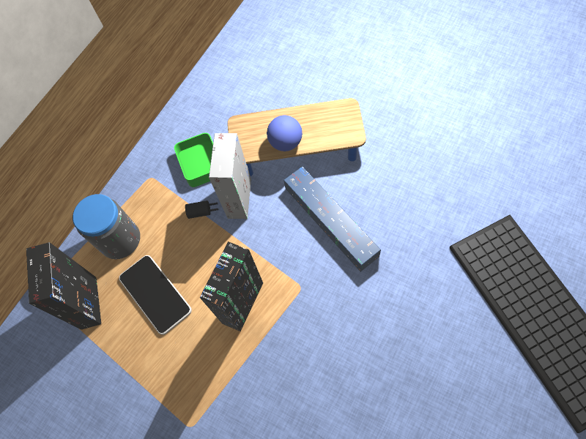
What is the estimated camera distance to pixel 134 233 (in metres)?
1.018

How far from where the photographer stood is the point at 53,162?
78.03 inches

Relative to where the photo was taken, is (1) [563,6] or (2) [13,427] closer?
(2) [13,427]

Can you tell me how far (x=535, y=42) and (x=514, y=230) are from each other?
1.515 feet

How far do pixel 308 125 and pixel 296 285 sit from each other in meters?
0.313

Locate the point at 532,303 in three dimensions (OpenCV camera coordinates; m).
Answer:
(0.412, 0.144, 0.930)

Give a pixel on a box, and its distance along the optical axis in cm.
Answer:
(230, 175), 90.0 cm

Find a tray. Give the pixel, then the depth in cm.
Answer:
(195, 158), 111.5 cm

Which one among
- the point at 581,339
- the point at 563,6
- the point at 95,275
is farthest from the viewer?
the point at 563,6

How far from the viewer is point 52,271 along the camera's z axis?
0.843m

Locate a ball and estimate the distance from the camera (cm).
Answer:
(284, 133), 98.2 cm

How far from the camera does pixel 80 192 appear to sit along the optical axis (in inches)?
75.65

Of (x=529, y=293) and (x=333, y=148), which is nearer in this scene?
(x=529, y=293)

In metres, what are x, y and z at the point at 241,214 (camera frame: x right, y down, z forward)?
(-0.099, -0.009, 1.036)

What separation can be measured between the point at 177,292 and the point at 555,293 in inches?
26.34

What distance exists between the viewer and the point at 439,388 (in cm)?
90.1

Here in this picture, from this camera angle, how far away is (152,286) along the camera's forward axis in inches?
39.52

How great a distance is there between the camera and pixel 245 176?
102.7 centimetres

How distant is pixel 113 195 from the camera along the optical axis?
1098 mm

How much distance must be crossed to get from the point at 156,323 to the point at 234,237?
21.4 centimetres
